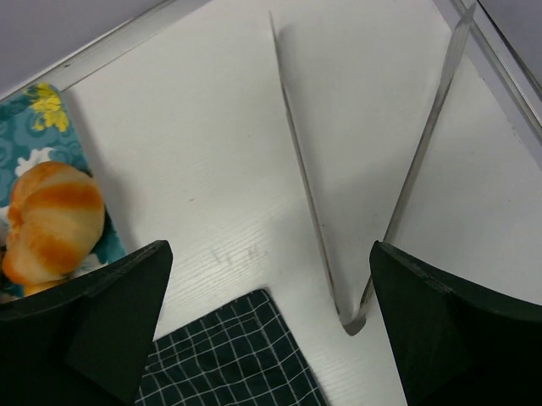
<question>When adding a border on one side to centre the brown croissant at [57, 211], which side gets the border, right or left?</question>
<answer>Left</answer>
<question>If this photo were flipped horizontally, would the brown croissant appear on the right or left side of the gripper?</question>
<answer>Right</answer>
